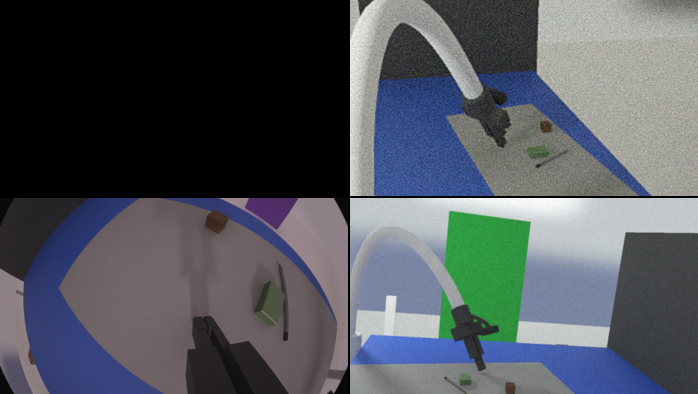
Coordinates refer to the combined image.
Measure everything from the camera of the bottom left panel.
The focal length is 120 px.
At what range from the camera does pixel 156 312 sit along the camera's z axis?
129mm

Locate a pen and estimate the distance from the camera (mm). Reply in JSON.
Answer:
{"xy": [285, 303], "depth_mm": 116}

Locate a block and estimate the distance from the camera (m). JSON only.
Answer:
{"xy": [270, 304], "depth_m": 0.106}

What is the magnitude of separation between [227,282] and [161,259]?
3.53 inches

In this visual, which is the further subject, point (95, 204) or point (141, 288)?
point (95, 204)

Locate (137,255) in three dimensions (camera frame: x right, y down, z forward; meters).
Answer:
(-0.052, -0.057, 0.153)

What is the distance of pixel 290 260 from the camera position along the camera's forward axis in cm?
14.1

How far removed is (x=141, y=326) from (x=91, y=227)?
262mm

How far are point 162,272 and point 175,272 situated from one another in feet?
0.053

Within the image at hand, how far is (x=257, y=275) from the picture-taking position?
136 mm

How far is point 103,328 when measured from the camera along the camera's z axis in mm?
127

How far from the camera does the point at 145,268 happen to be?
5.76 inches

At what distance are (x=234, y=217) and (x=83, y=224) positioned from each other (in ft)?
1.236

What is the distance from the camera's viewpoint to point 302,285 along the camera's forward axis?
12.6cm

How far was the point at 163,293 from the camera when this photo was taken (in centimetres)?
13.5

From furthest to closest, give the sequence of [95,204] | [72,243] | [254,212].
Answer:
[254,212], [95,204], [72,243]

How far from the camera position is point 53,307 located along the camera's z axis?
0.470 ft

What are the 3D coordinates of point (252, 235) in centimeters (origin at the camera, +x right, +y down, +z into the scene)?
(14.2, -10.9, 15.8)

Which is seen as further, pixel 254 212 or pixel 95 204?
pixel 254 212
